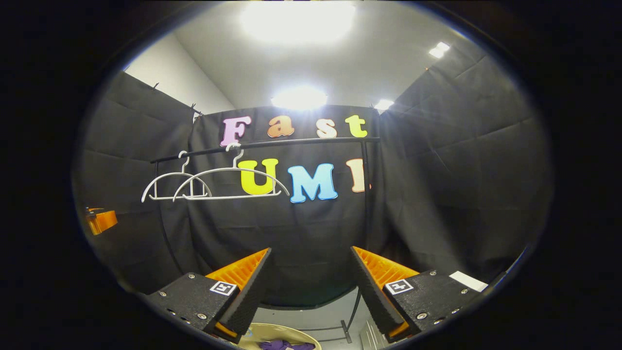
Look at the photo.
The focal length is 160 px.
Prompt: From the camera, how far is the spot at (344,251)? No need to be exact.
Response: approx. 1084 mm

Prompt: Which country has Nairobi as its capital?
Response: Kenya

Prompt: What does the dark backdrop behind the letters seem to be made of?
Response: It seems to be made of fabric.

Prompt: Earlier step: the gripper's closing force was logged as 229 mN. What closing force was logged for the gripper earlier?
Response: The logged closing force was 229 mN.

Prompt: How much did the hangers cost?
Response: Can't tell from the photo.

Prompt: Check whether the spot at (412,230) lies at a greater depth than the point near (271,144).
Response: yes

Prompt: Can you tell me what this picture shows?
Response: A fisheye view past two gripper fingers shows white hangers on a dark rail in front of black curtains decorated with colourful letters.

